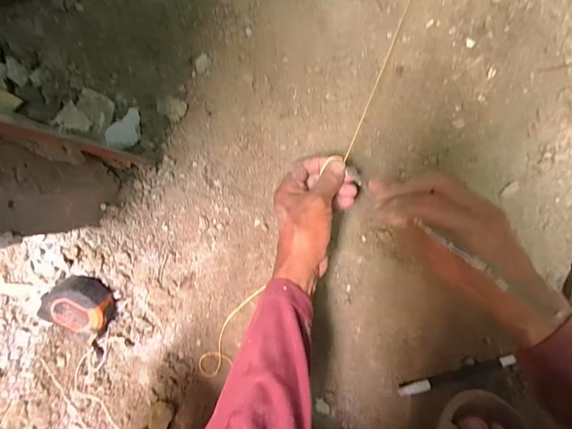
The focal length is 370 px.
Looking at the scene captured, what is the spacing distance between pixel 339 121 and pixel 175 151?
23.5 centimetres

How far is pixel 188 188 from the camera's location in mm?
507

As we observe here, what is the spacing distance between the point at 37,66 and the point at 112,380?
48.6cm

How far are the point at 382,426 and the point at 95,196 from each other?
17.65 inches

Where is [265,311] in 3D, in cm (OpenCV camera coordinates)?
(-2.0, 9.0, 34.2)

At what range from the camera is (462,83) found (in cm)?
48.0

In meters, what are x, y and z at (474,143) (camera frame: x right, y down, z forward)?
(0.240, -0.091, 0.478)

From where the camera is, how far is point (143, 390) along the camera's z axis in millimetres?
516

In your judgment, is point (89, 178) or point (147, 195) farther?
point (147, 195)

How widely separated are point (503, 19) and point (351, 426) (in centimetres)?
54.8

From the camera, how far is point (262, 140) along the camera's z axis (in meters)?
0.514

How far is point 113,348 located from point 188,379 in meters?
0.128

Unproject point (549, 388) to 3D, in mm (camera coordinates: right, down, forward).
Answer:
(208, 138, 303)

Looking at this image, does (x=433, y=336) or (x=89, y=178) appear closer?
(x=89, y=178)

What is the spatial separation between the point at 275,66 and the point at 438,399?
0.495 m

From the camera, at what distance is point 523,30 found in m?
0.470

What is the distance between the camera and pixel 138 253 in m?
0.498

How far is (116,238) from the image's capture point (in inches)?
19.15

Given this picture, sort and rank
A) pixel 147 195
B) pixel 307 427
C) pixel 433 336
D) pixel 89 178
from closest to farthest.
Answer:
1. pixel 307 427
2. pixel 89 178
3. pixel 433 336
4. pixel 147 195

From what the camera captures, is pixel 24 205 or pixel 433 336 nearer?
pixel 24 205

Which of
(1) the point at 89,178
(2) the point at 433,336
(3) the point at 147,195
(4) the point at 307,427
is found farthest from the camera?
(3) the point at 147,195

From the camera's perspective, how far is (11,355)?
1.907 ft

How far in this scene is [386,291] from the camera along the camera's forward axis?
468mm
